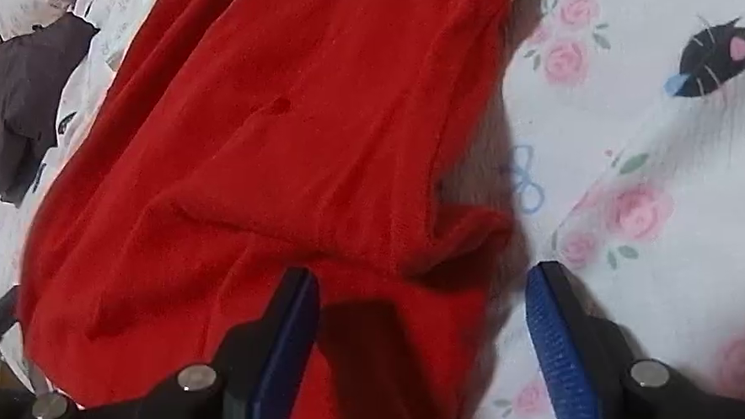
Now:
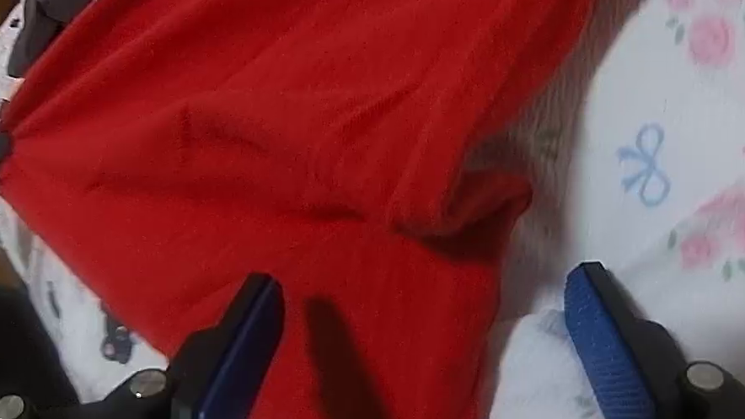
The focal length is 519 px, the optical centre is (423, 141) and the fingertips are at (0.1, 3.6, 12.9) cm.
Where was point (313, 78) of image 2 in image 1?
[281, 158]
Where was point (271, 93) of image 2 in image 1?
[248, 178]
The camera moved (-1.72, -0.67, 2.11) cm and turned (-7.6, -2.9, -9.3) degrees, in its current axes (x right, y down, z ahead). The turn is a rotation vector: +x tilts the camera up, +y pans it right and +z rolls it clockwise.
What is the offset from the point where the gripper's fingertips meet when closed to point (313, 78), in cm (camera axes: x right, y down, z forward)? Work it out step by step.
Same point in image 1: (281, 158)
Lens distortion: too large to triangulate
Depth by eye: about 15.2 cm
Right of the camera = (x - centre x) * depth / focal length = (313 - 423) * 15.2 / 519 = -3.2 cm
Down from the camera = (y - centre y) * depth / focal length = (78 - 141) * 15.2 / 519 = -1.8 cm
From the fingertips = (right, down, depth) - fingertips = (-3.2, -1.8, 15.2) - (0.1, 3.6, 12.9) = (-3.3, -5.4, 2.3) cm
Between the fingers? no
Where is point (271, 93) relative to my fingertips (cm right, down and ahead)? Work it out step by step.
Same point in image 1: (248, 178)
Lens distortion: too large to triangulate
Depth by eye: about 15.3 cm
Right of the camera = (x - centre x) * depth / focal length = (271 - 423) * 15.3 / 519 = -4.5 cm
Down from the camera = (y - centre y) * depth / focal length = (93 - 141) * 15.3 / 519 = -1.4 cm
From the fingertips = (right, down, depth) - fingertips = (-4.5, -1.4, 15.3) - (0.1, 3.6, 12.9) = (-4.6, -5.0, 2.4) cm
Between the fingers? no
